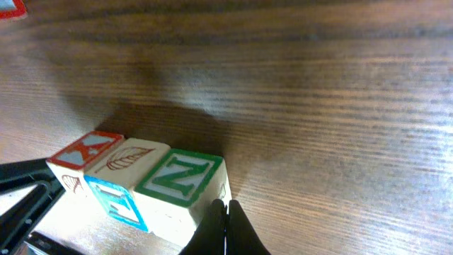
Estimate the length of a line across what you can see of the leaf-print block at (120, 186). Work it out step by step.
Real size ≈ 4.0 cm
Opposite edges: (113, 217), (133, 138)
Size in the image = √((133 − 113)² + (217 − 138)²) = 81 px
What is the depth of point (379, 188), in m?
0.08
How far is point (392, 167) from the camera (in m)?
0.07
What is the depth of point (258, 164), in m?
0.10
